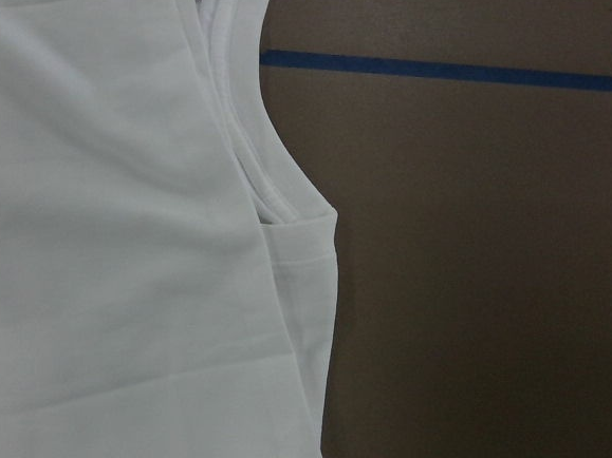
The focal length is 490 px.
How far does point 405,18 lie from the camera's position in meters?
0.296

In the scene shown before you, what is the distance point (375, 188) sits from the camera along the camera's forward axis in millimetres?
278

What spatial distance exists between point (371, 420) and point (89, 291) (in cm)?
16.1

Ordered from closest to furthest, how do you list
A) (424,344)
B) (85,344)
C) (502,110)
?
1. (85,344)
2. (424,344)
3. (502,110)

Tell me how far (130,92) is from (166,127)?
27 millimetres

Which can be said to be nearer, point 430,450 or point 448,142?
point 430,450

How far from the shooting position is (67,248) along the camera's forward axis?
250mm

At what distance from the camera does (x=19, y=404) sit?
0.779 ft

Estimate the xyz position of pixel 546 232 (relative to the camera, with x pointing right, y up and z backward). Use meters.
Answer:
(0.141, -0.002, -0.286)

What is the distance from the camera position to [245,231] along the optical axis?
26.0cm

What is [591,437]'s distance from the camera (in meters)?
0.272

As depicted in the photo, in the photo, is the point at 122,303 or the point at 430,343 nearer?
the point at 122,303

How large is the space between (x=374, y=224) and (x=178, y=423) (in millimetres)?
146

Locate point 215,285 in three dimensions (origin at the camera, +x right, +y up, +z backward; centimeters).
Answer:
(-4.7, -2.9, -25.6)

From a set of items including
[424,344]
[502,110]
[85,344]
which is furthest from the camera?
[502,110]

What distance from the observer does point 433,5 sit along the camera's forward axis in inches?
11.78

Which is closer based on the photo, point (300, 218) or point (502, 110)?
point (300, 218)

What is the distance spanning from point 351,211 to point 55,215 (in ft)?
0.512

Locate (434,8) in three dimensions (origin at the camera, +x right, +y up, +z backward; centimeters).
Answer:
(8.0, 13.6, -29.9)

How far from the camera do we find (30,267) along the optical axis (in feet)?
0.809

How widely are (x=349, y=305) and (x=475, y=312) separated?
7.2cm

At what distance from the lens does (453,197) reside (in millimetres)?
283

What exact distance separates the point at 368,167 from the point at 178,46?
126 millimetres
